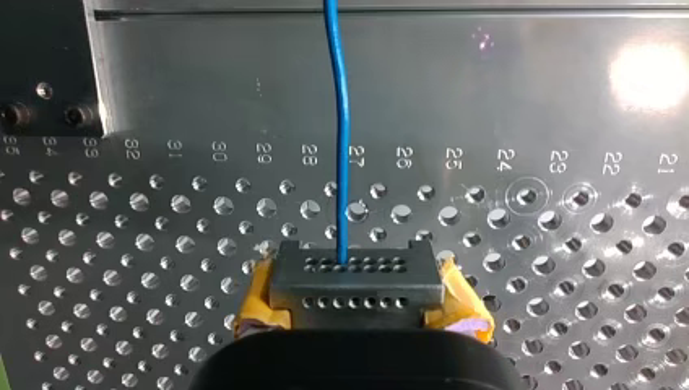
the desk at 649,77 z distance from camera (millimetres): 180
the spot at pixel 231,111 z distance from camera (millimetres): 207
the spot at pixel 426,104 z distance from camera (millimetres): 194
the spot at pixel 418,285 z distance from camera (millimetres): 115
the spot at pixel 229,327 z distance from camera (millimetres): 243
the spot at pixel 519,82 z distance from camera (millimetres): 187
